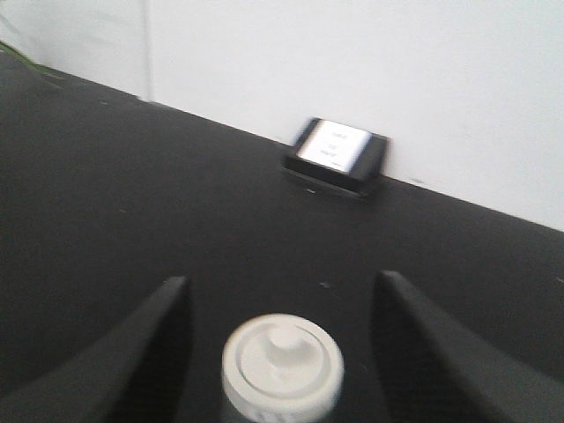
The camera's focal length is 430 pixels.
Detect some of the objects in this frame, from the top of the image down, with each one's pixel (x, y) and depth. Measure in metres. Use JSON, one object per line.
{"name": "black box", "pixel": [366, 168], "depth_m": 0.677}
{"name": "white bottle", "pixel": [277, 367], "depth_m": 0.285}

